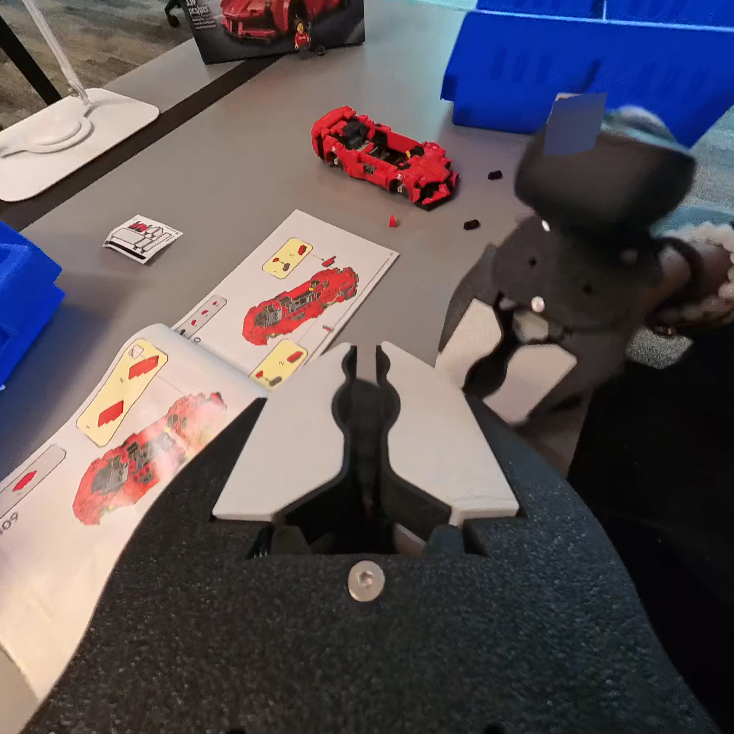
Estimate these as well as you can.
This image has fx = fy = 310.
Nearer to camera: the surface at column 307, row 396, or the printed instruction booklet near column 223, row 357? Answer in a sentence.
Between the surface at column 307, row 396 and the printed instruction booklet near column 223, row 357, the one more in the foreground is the surface at column 307, row 396.
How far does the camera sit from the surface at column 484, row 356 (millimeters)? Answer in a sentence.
The camera sees the surface at column 484, row 356 at a depth of 189 millimeters.
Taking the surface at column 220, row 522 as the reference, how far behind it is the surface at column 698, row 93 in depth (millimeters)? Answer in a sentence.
The additional distance from the camera to the surface at column 698, row 93, beyond the surface at column 220, row 522, is 237 millimeters.
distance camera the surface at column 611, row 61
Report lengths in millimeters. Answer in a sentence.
The depth of the surface at column 611, row 61 is 299 millimeters.
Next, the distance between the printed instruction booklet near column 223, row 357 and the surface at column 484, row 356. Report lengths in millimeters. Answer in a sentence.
The segment joining the printed instruction booklet near column 223, row 357 and the surface at column 484, row 356 has a length of 200 millimeters.
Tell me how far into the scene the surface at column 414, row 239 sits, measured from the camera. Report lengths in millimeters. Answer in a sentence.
From the lens, the surface at column 414, row 239 is about 307 millimeters away.
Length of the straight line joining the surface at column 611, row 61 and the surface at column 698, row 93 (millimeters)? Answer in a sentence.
Measured in 3D, the distance from the surface at column 611, row 61 to the surface at column 698, row 93 is 90 millimeters.
